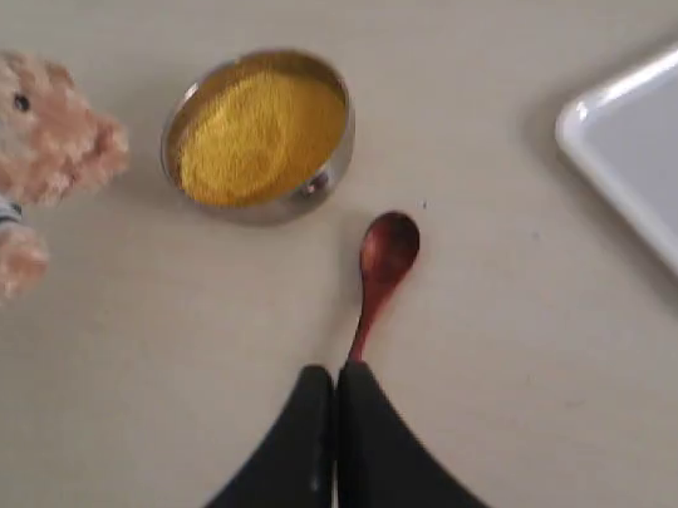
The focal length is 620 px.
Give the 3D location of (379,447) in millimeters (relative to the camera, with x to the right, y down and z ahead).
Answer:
(6, 27, 86)

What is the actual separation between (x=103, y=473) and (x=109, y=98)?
34.1 cm

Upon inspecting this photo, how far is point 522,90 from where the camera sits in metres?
0.456

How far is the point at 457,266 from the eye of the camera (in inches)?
15.89

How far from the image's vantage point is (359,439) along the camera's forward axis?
3.49 inches

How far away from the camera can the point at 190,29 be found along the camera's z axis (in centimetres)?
59.4

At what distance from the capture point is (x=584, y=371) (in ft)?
1.154

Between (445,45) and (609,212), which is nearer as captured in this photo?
(609,212)

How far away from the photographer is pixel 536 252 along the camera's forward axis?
39.3 cm

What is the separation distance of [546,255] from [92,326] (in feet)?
1.078

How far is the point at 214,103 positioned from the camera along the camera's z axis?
469 mm

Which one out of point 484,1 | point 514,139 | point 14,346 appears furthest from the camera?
point 484,1

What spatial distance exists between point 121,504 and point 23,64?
0.286 metres

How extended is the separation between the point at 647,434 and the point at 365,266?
0.605 feet

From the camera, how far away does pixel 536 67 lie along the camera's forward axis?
463 millimetres

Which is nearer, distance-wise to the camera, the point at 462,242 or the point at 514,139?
the point at 462,242

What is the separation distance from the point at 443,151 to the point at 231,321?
195mm

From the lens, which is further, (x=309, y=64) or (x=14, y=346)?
(x=14, y=346)

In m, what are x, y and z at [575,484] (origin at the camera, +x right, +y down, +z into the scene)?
(0.123, 0.120, 0.328)

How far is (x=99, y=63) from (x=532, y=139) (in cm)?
42.4

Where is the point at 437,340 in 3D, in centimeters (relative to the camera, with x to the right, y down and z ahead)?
(6.1, 5.4, 38.5)

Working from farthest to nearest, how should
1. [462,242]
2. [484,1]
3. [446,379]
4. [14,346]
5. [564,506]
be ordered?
[484,1] → [14,346] → [462,242] → [446,379] → [564,506]

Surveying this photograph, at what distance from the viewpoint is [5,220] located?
393mm
